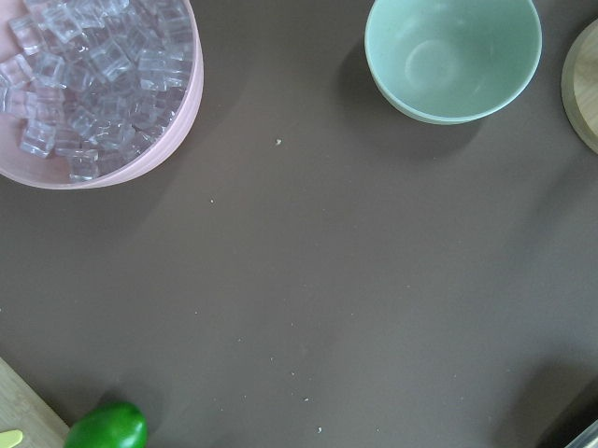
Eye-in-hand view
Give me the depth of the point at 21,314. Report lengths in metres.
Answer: 0.405 m
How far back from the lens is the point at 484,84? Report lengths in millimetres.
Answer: 364 mm
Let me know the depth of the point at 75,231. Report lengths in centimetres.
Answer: 40.8 cm
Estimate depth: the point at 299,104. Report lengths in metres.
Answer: 0.401 m
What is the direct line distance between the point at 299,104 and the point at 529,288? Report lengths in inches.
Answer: 10.2 in
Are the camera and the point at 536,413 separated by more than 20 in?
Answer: No
